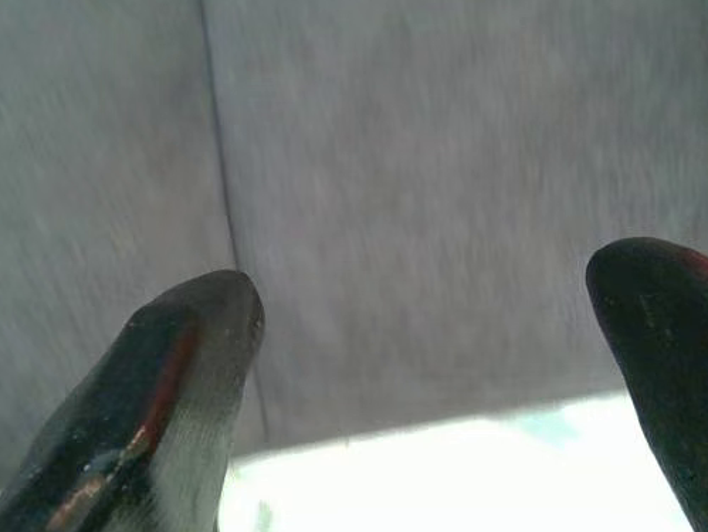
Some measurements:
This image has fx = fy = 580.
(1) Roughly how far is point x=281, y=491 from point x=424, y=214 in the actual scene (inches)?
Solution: The distance is about 19.8 inches.
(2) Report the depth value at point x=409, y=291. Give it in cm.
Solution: Maybe 26.2 centimetres.
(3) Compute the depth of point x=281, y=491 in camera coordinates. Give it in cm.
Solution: Looks like 65.0 centimetres.
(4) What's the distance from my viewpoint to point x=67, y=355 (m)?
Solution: I'd say 0.244 metres.
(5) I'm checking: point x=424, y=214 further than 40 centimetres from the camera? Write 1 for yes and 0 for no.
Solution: 0
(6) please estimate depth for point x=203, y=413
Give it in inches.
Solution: Close to 2.7 inches.
